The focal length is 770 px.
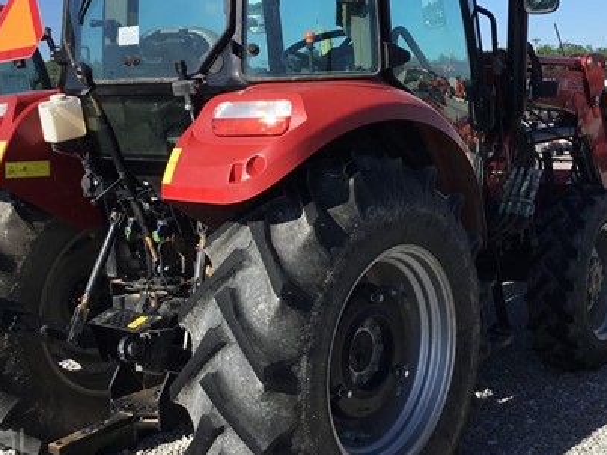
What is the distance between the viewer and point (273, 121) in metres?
2.43

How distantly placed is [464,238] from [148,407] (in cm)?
143

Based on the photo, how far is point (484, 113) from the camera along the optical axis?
3.98 metres

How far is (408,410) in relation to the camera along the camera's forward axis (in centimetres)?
309

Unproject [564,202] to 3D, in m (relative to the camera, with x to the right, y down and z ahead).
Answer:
(1.54, -0.15, 4.45)

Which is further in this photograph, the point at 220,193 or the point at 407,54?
the point at 407,54

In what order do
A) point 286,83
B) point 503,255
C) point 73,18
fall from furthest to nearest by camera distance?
point 503,255 → point 73,18 → point 286,83

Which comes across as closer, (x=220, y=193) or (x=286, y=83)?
(x=220, y=193)

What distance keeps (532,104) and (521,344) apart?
152 cm

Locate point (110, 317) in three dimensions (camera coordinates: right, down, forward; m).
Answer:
(-0.76, 0.35, 3.12)

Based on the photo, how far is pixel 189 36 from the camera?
2951 mm

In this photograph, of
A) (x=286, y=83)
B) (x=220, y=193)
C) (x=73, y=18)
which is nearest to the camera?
(x=220, y=193)

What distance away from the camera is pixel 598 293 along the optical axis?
4594 mm

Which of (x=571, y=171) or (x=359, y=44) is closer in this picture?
(x=359, y=44)

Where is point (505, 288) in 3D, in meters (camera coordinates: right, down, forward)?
(1.63, 0.49, 6.13)

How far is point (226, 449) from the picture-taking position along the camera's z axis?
243 centimetres

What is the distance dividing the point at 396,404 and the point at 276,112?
1.33m

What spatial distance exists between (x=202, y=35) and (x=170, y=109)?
1.03 ft

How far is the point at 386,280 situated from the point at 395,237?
368 millimetres

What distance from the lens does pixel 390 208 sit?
2.66m

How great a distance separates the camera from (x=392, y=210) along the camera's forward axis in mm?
2664

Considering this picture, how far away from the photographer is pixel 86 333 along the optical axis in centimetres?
317

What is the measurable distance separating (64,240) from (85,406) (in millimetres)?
765
